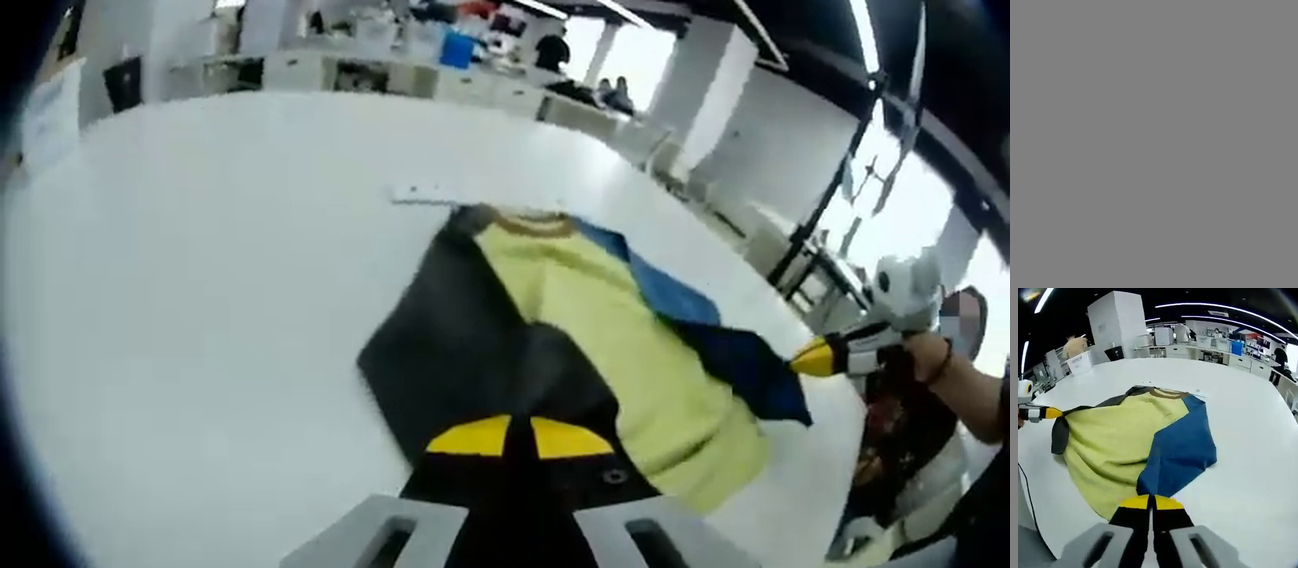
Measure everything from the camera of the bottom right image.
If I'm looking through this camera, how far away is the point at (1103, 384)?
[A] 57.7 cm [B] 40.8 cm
A
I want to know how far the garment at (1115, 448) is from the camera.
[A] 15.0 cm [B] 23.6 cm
B
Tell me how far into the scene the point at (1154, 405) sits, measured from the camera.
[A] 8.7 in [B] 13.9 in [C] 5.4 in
B
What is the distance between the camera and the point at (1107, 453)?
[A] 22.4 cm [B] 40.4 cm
A
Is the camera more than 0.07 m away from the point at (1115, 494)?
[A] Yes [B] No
A
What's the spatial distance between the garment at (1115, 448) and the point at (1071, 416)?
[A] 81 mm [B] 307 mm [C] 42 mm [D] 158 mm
D
